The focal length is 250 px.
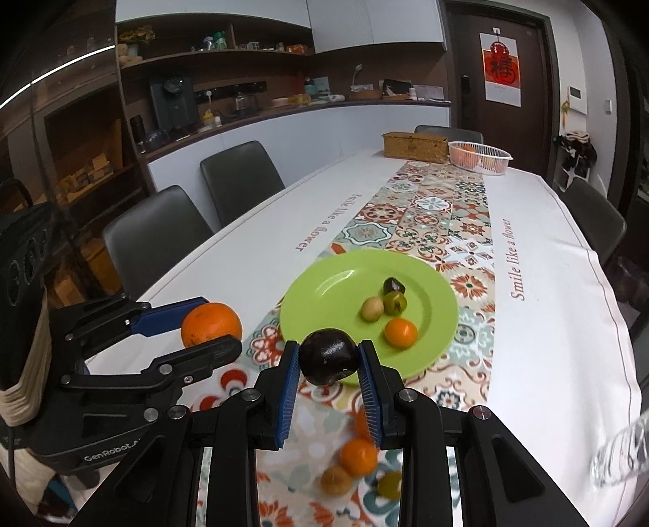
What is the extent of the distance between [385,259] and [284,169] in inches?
48.61

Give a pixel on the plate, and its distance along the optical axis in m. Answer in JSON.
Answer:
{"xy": [329, 301], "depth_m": 0.333}

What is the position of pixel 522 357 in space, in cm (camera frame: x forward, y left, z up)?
(21.3, -23.3, -10.7)

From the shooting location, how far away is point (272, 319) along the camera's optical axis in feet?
1.075

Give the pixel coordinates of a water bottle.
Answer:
(623,460)

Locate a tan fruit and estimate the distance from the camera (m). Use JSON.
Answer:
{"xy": [336, 480], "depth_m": 0.141}

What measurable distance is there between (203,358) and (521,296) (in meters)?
0.393

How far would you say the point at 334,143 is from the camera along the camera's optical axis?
1835 millimetres

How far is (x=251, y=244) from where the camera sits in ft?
1.654

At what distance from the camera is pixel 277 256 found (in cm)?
45.2

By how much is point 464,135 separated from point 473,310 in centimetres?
108.6

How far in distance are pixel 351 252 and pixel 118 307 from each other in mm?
322

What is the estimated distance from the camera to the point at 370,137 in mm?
1811

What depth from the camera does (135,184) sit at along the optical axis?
2.916 ft

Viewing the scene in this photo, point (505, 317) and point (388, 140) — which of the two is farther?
point (388, 140)

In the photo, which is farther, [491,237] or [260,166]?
[260,166]

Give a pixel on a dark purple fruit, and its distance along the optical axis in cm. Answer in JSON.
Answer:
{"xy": [329, 356], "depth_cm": 10.5}

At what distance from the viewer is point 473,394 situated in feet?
0.649

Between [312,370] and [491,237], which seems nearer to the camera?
[312,370]

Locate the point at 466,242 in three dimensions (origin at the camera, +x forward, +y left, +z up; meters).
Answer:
(0.408, -0.259, 0.041)

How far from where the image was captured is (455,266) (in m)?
0.361
